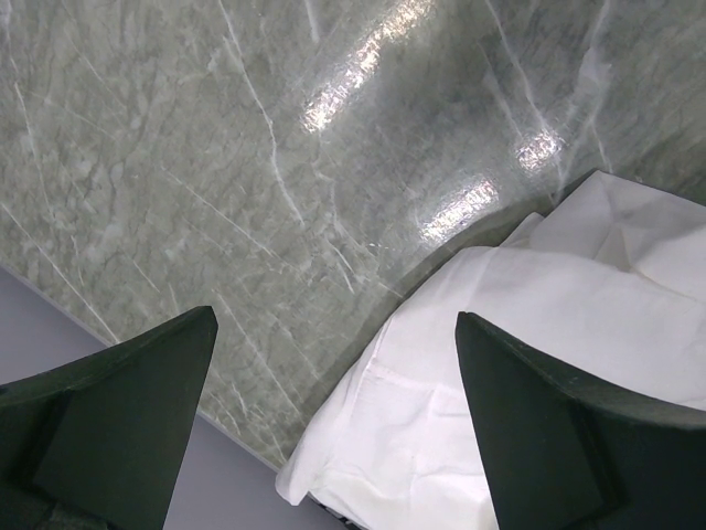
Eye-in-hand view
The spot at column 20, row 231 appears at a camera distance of 33.1 cm.
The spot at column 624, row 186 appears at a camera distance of 21.3 cm.
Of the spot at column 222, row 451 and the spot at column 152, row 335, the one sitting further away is the spot at column 222, row 451.
